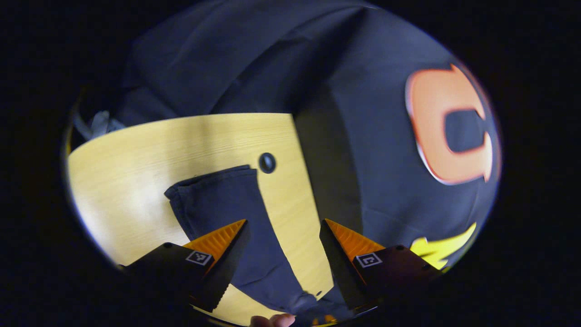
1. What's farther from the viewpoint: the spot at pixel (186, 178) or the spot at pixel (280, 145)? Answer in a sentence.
The spot at pixel (280, 145) is farther.
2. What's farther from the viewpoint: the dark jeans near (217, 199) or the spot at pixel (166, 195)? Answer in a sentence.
The dark jeans near (217, 199) are farther.
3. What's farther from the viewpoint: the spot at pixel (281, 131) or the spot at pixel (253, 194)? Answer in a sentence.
The spot at pixel (281, 131) is farther.
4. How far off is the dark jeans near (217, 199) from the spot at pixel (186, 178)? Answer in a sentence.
They're about 86 mm apart.
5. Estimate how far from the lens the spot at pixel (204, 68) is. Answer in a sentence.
The depth is 350 mm.
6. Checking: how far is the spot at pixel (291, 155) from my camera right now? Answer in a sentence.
The spot at pixel (291, 155) sits about 479 mm away.
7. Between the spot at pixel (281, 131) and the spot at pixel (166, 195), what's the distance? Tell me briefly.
Roughly 388 mm.
